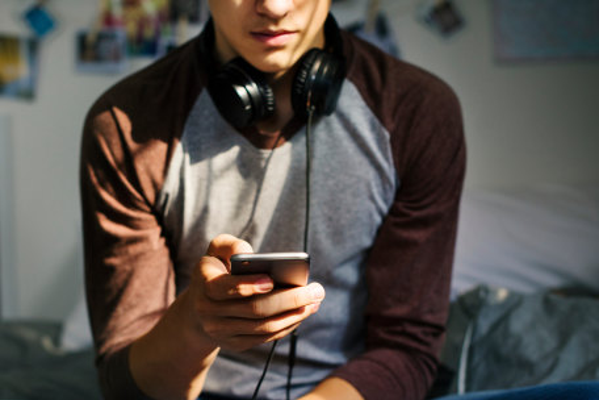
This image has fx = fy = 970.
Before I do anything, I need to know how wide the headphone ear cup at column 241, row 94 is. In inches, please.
~3 in
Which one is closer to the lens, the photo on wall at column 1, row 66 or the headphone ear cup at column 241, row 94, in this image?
the headphone ear cup
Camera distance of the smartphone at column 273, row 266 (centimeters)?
~88 cm
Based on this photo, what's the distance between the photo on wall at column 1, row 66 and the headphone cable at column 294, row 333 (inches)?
~43 in
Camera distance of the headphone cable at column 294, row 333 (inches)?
~44 in
